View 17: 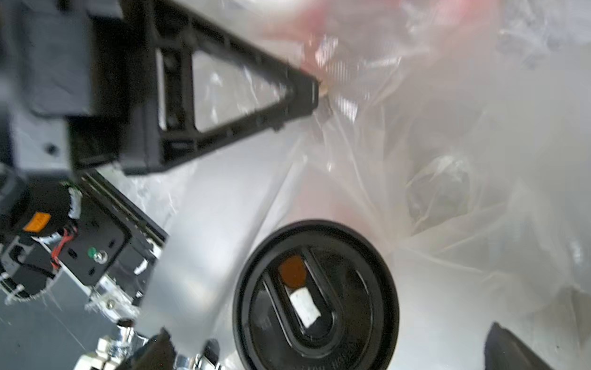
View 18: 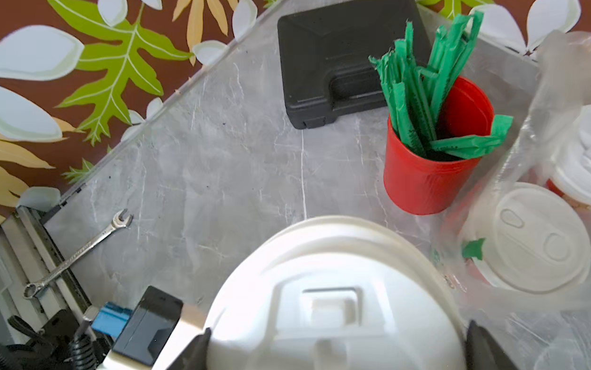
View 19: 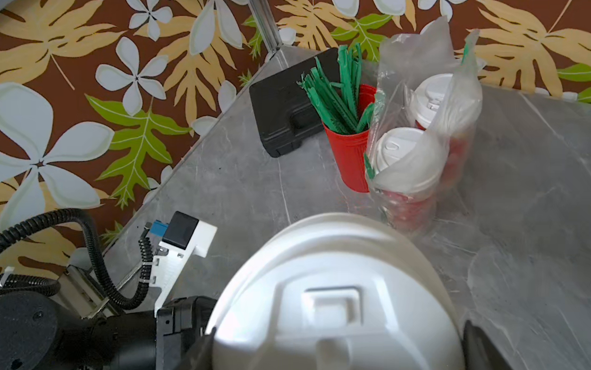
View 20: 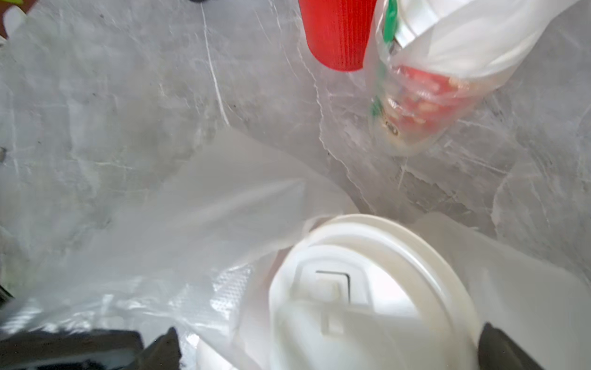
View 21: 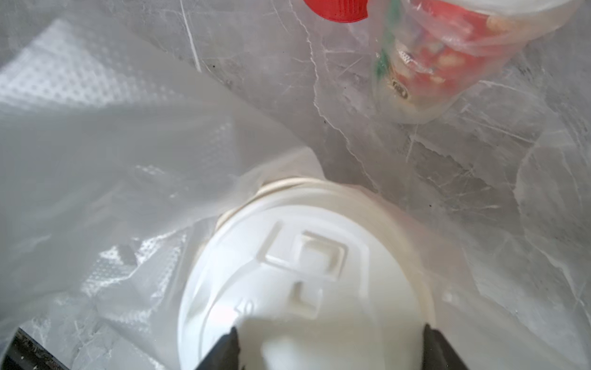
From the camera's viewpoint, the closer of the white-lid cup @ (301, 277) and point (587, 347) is the white-lid cup @ (301, 277).
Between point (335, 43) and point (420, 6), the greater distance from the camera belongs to point (335, 43).
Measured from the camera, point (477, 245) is ten inches away.
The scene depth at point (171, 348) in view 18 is eight inches.
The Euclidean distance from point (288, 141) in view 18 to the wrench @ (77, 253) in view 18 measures fourteen inches.
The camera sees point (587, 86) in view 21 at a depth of ten inches.
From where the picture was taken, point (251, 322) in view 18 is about three inches away.
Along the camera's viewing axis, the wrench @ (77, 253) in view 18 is twenty inches out.
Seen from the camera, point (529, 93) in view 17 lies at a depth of thirteen inches.
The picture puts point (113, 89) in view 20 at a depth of sixteen inches.
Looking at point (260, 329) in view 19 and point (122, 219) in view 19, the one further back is point (122, 219) in view 19.
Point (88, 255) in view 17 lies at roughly sixteen inches from the camera.
